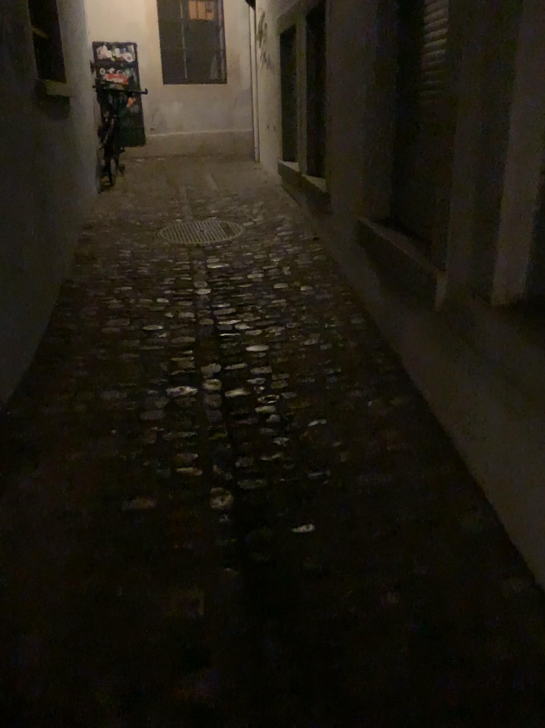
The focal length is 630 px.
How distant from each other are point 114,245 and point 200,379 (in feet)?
7.32

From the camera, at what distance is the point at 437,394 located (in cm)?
228

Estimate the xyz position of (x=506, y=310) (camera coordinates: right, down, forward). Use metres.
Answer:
(0.60, -0.14, 1.61)

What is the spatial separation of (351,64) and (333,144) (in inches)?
24.0

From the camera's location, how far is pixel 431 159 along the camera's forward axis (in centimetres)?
225

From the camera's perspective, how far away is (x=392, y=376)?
263cm

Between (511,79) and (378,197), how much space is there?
4.87ft

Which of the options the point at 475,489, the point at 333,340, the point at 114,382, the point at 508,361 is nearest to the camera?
the point at 508,361

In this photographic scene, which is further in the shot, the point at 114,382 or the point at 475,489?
the point at 114,382

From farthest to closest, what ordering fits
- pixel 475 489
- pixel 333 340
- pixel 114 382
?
pixel 333 340 > pixel 114 382 > pixel 475 489

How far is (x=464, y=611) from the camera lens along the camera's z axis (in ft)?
5.08

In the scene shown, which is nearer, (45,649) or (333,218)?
(45,649)

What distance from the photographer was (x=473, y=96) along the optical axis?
68.1 inches

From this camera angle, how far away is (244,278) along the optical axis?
3.87 metres

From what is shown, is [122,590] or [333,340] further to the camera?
[333,340]

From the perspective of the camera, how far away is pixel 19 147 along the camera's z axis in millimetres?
2923

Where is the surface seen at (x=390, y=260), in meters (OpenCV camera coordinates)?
(0.52, -0.46, 2.78)

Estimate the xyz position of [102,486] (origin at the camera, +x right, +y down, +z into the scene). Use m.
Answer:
(-0.55, 0.40, 2.04)

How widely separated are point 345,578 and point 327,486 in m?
0.39

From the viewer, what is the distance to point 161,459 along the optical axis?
219 cm

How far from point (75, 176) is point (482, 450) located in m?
4.10

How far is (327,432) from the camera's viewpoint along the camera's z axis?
2.29 metres

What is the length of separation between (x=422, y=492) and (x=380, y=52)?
79.9 inches
